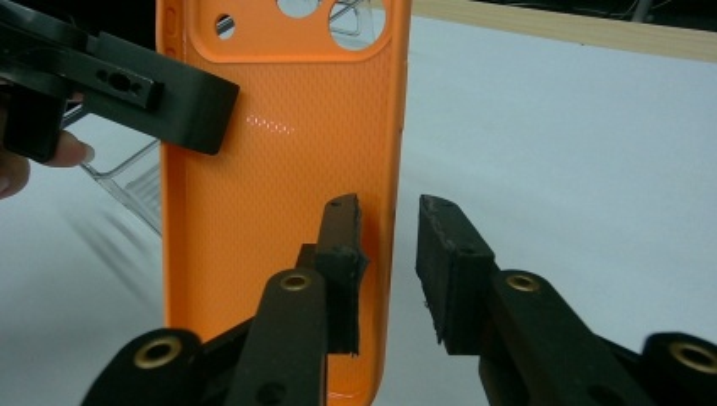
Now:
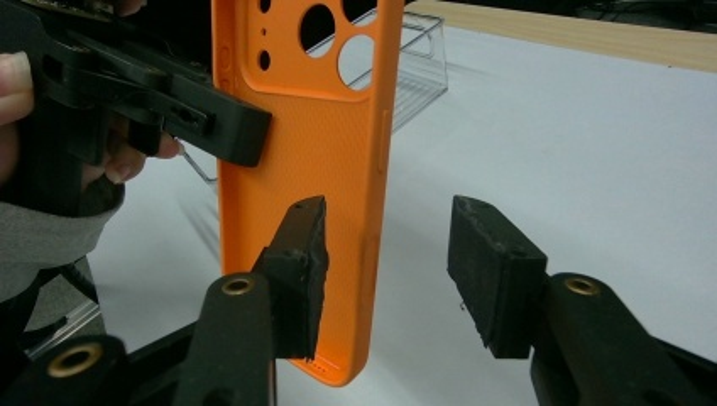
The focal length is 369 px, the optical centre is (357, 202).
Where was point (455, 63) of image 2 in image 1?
hidden
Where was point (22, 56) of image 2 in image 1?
out of view
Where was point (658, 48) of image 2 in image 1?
[565, 30]
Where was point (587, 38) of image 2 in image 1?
[503, 21]
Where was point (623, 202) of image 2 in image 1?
[565, 170]
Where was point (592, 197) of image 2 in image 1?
[537, 167]
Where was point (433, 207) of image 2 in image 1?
hidden
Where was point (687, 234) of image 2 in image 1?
[626, 195]
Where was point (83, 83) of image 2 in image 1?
out of view
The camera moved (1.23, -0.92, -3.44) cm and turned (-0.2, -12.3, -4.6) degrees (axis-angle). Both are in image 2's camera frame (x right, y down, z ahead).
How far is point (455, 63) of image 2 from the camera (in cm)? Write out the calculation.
Match in image 1: hidden, so can't triangulate
Estimated depth ~ 41.6 cm
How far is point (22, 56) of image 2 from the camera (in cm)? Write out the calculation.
Match in image 1: out of view, so can't triangulate
Estimated depth ~ 13.6 cm
